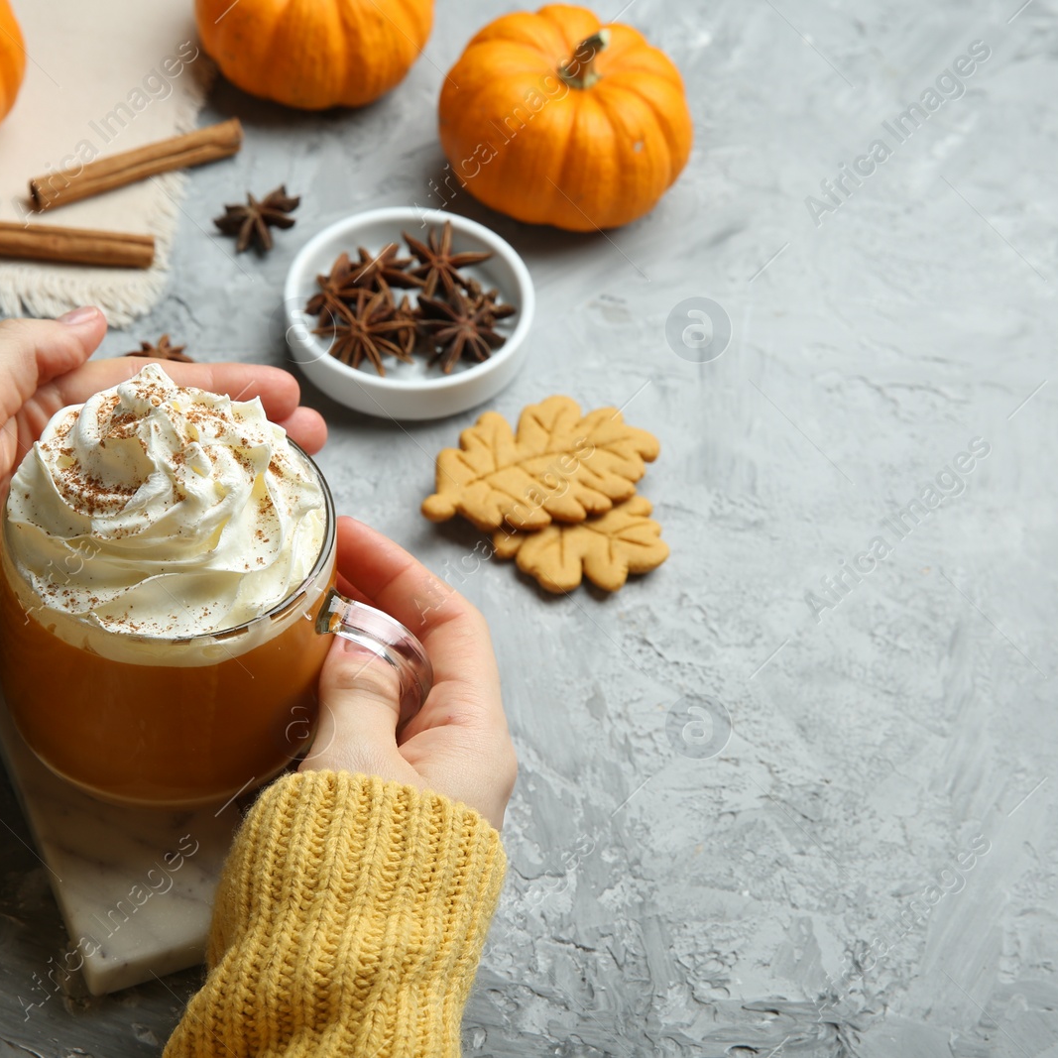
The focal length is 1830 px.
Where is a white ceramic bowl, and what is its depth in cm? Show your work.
Pixel: (418, 375)
Edges: (286, 304), (527, 330)
Apparent size = √((527 - 286)² + (330 - 304)²) = 242 px
True size ≈ 8.7 cm
Distance from the camera = focal length × true size / apparent size = 1830 × 8.7 / 242 = 65.8 cm
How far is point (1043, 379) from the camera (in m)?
0.692
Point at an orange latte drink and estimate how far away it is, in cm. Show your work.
Pixel: (167, 594)
Edges: (164, 803), (167, 375)
Apparent size = √((167 - 164)² + (803 - 375)²) = 428 px
True size ≈ 10.8 cm
Distance from the camera = focal length × true size / apparent size = 1830 × 10.8 / 428 = 46.2 cm
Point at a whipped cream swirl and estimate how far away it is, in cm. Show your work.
Pixel: (165, 510)
Edges: (6, 510), (323, 513)
Apparent size = √((323 - 6)² + (513 - 510)²) = 317 px
True size ≈ 7.9 cm
Distance from the camera = focal length × true size / apparent size = 1830 × 7.9 / 317 = 45.6 cm
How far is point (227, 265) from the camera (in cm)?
68.8
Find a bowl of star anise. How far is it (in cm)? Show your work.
Pixel: (410, 311)
Edges: (289, 308), (532, 317)
Apparent size = √((532 - 289)² + (317 - 308)²) = 243 px
True size ≈ 8.9 cm
Distance from the camera = focal length × true size / apparent size = 1830 × 8.9 / 243 = 67.0 cm
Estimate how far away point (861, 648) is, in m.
0.617
